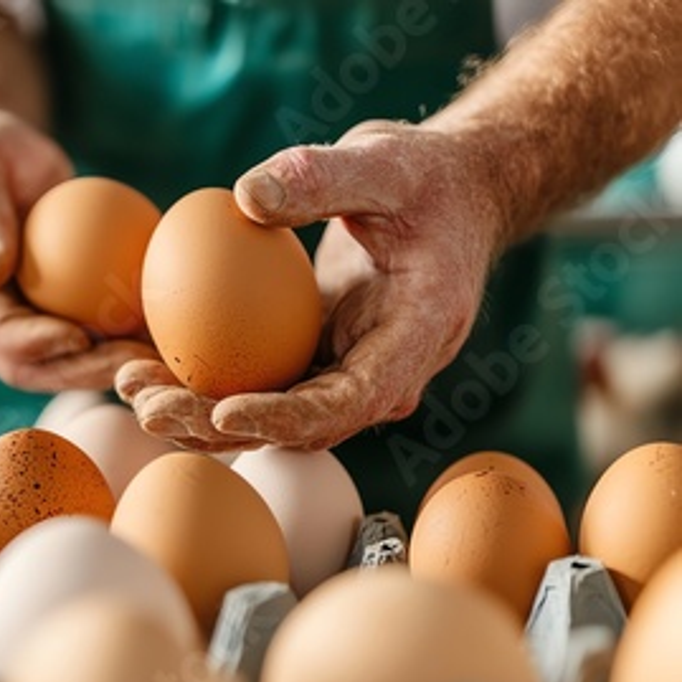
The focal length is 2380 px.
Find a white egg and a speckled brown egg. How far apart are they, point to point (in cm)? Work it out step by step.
White egg: pixel (62, 581), depth ≈ 55.0 cm
Speckled brown egg: pixel (229, 297), depth ≈ 64.9 cm
Gap across the image ≈ 8.2 cm
Depth gap = 64.9 - 55.0 = 9.9 cm
Distance = sqrt(gap across the image^2 + depth gap^2) = sqrt(8.2^2 + 9.9^2) = 12.9 cm
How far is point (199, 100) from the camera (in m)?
0.91
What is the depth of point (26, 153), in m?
0.80
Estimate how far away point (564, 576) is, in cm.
57.5
